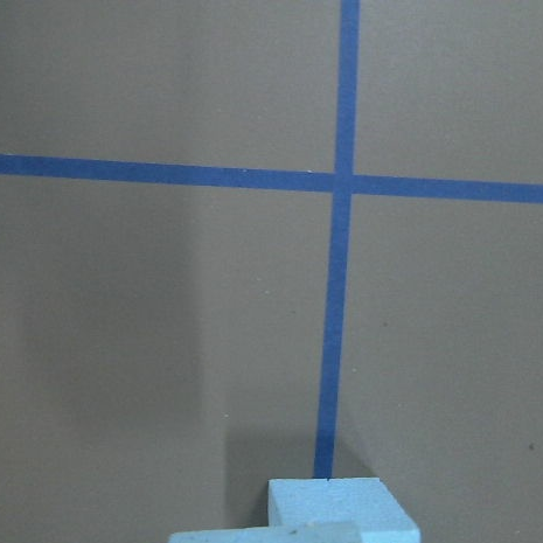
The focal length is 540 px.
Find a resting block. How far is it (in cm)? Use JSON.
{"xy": [363, 501], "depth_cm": 24.7}
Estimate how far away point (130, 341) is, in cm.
26.3
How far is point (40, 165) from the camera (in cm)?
25.8
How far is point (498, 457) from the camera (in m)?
0.27
